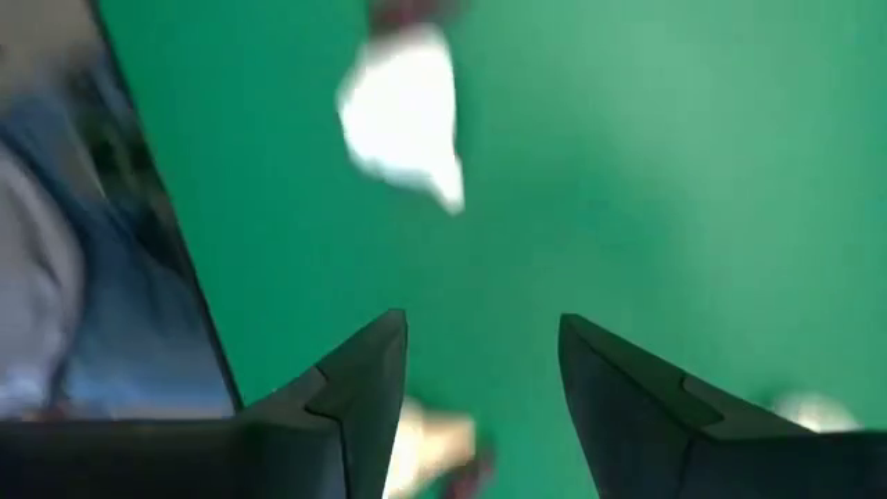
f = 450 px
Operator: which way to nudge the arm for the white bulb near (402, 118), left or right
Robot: left
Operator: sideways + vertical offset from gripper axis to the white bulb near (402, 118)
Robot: 30 millimetres left, 40 millimetres up
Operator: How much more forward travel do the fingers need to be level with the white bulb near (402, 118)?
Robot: about 124 millimetres
